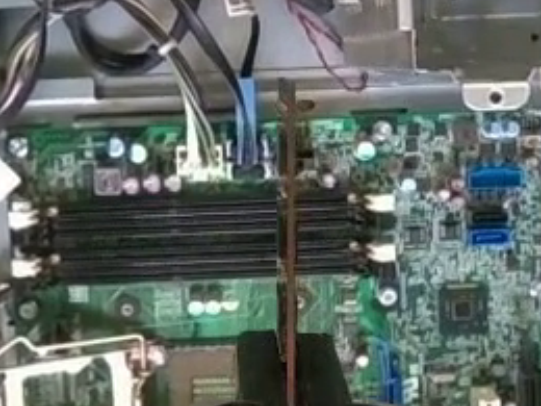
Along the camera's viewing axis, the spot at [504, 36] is 0.364 m out.
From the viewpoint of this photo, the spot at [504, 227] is 0.360 m away.
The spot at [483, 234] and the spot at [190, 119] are 0.139 m apart.
